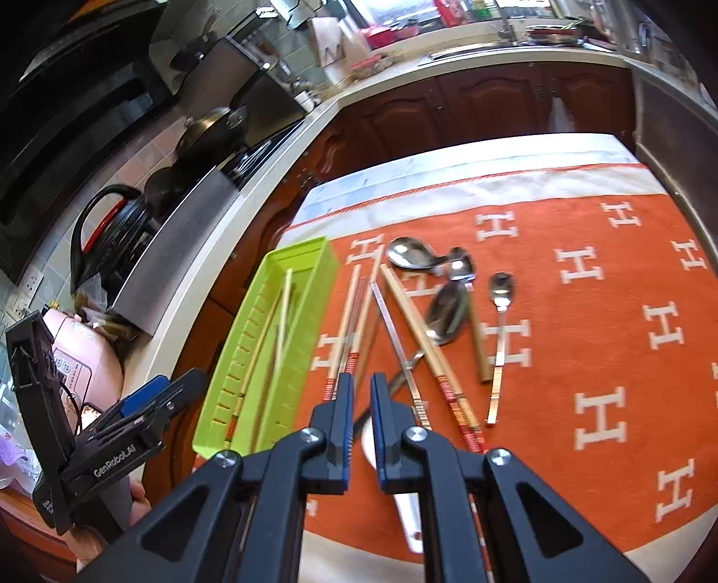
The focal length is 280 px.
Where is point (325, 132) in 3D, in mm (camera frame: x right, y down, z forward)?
(-106, -545, 716)

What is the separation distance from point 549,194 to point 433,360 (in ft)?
0.858

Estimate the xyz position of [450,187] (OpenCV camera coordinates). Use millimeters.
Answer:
(132, -177, 353)

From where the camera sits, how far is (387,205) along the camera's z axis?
0.398 metres

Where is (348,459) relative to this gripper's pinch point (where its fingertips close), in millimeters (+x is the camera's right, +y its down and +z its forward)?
(-4, 8, -57)

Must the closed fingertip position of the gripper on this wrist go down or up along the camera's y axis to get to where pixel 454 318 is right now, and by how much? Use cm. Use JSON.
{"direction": "up", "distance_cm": 2.9}

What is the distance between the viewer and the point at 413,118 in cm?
76.4

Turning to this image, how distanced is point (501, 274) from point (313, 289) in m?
0.201

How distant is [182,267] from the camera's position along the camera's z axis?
408 mm

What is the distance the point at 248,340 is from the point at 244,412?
0.097 m

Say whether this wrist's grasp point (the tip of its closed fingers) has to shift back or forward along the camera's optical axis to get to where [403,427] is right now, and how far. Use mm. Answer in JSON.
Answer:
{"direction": "back", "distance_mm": 43}

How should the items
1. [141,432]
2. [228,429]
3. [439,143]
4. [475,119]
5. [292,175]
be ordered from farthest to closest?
[439,143]
[475,119]
[292,175]
[228,429]
[141,432]

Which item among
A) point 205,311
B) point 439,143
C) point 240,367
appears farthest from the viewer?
point 439,143

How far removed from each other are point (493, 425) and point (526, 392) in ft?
0.122

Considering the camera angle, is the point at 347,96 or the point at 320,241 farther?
the point at 347,96

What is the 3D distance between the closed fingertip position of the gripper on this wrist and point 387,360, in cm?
13.4

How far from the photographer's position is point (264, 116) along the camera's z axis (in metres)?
0.767

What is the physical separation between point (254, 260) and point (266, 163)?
0.267 m

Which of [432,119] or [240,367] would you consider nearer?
[240,367]

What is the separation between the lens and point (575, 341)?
0.582ft

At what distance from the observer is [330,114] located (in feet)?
2.357

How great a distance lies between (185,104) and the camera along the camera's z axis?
0.709 metres

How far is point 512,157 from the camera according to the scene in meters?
0.336

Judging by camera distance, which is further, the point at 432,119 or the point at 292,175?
the point at 432,119

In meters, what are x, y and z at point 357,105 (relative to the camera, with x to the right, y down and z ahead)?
(-0.007, -0.715, 0.766)

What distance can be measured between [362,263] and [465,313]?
0.163 metres

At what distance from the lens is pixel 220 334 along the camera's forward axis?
442 mm
